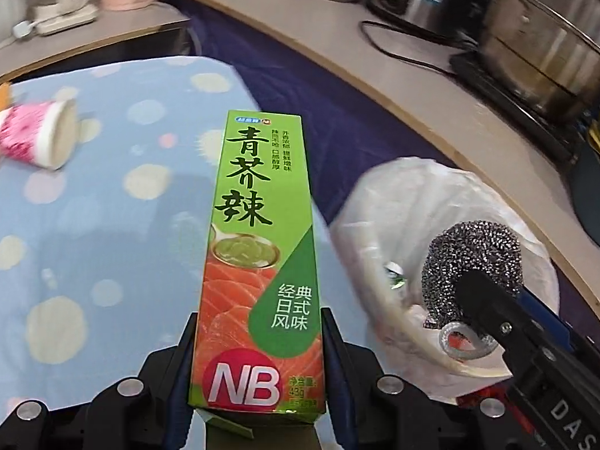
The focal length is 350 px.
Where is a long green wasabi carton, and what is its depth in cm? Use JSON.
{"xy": [261, 258], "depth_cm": 11.6}
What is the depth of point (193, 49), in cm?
72.9
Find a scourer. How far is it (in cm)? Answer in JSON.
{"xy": [472, 266], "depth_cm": 14.4}
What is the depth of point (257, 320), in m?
0.10
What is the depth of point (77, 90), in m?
0.39
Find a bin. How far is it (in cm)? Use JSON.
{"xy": [406, 195], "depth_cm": 38.7}
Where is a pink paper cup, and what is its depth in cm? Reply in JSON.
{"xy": [35, 135], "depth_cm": 27.9}
